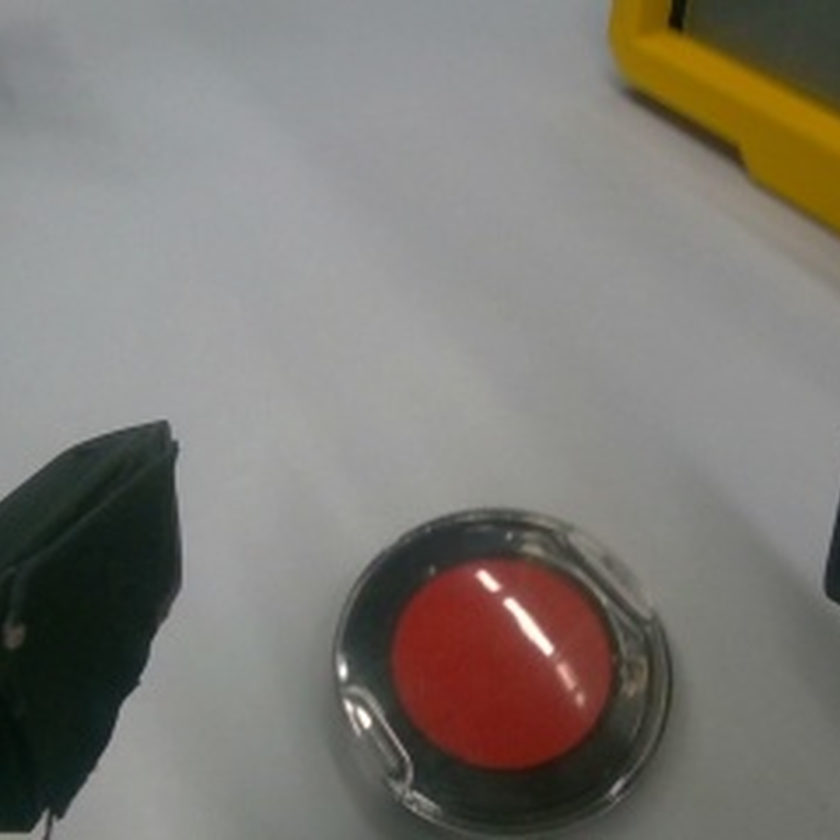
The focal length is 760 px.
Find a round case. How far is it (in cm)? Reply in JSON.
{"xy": [509, 670], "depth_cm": 13.8}
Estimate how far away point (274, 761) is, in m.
0.136
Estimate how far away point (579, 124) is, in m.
0.275
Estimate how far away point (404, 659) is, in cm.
14.0
